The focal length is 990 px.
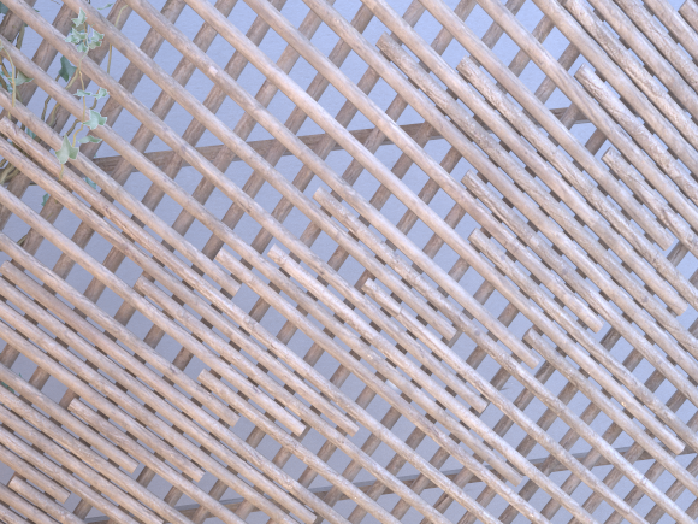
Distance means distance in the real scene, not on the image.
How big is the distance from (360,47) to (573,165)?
518 millimetres

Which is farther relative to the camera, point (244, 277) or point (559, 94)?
point (559, 94)

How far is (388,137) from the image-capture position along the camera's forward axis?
8.25 ft

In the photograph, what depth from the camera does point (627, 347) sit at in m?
3.70

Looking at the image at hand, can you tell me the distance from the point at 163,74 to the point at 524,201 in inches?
31.8

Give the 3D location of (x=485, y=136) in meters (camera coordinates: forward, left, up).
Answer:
(2.50, -0.30, 0.25)

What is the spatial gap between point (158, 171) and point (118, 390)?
0.47 metres

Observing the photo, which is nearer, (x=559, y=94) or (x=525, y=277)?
(x=525, y=277)

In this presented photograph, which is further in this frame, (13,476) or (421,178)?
(421,178)

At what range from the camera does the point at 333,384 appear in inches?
98.0

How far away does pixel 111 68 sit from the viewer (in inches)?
150

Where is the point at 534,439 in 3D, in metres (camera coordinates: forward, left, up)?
(2.50, -0.45, -0.39)

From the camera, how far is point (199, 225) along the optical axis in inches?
149

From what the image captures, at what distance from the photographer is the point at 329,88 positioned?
3.77 metres

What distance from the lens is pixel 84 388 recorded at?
8.02 ft

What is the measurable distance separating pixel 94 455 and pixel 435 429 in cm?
81

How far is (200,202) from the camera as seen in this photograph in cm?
253

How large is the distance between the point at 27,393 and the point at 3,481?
1574mm

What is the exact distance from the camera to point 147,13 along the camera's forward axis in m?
2.47

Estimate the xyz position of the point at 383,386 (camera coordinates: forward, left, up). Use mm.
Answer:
(2480, -77, -269)

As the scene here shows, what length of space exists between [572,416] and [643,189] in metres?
0.51
